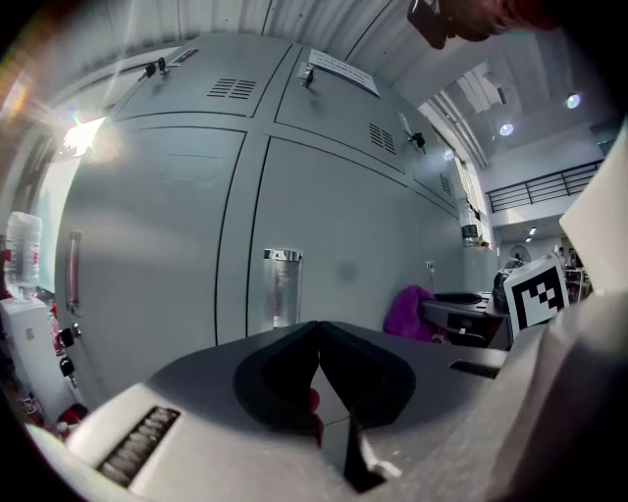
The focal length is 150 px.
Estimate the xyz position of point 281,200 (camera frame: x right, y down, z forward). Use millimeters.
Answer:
(-38, -56, 160)

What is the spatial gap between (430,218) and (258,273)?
355 mm

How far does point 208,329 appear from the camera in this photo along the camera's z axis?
0.392ft

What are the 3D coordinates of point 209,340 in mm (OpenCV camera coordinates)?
(-108, 93, 118)

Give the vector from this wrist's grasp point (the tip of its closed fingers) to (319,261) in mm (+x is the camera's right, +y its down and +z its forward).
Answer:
(-3, -40, 60)

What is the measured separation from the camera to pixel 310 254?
0.167 m

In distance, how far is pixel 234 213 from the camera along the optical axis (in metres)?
0.140

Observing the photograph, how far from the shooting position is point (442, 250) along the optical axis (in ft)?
0.952

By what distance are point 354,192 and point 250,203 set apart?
0.140 meters

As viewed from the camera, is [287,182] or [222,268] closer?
[222,268]

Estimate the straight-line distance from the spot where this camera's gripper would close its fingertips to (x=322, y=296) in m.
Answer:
0.058

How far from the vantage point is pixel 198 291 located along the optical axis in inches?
4.73

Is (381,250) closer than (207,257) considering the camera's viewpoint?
No

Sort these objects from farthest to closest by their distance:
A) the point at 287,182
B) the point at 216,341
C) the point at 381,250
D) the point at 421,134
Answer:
the point at 421,134
the point at 381,250
the point at 287,182
the point at 216,341

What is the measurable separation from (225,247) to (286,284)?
73 millimetres

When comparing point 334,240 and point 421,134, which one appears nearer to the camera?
point 334,240

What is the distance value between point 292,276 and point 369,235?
0.121 metres

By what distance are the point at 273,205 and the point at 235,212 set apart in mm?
41

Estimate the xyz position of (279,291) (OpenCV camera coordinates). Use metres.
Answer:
(-0.038, 0.044, 0.150)

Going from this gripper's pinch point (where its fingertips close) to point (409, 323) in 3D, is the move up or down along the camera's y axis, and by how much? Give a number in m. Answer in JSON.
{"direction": "down", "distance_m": 0.048}

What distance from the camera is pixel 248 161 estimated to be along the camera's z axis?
5.85 inches

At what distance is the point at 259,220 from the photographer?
149 millimetres

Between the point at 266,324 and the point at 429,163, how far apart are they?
52.8cm

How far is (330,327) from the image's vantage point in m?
0.093

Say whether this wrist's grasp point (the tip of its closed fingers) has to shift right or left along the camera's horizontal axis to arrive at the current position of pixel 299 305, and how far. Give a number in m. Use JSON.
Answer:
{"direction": "left", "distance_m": 0.025}

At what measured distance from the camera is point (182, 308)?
11.2cm

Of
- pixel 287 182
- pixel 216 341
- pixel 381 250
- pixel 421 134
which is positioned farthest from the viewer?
pixel 421 134
